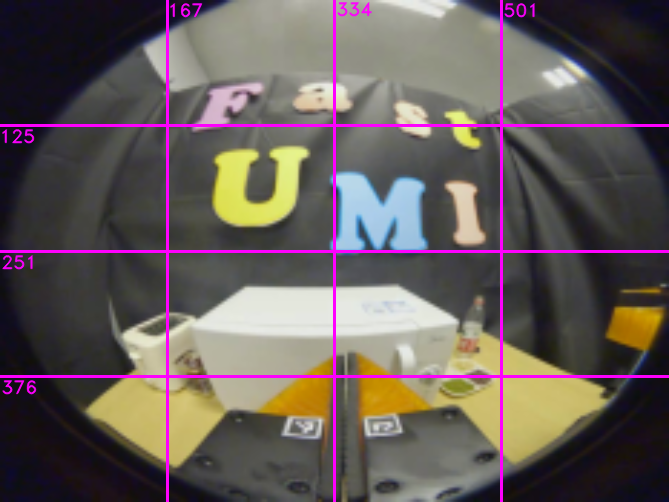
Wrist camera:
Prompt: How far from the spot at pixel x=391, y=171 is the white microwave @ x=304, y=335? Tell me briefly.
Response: Approximately 0.747 m.

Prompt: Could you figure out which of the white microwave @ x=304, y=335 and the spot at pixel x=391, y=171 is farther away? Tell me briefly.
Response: The spot at pixel x=391, y=171.

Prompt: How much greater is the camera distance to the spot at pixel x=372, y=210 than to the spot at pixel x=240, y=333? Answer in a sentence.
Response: I'd say 0.500 m.

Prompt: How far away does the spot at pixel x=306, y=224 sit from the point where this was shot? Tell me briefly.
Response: Maybe 0.735 m.

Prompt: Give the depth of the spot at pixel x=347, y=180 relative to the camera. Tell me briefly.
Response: Maybe 0.764 m.

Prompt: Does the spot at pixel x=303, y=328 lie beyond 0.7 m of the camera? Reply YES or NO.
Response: NO.

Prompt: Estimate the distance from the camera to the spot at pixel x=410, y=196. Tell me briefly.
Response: About 0.793 m.

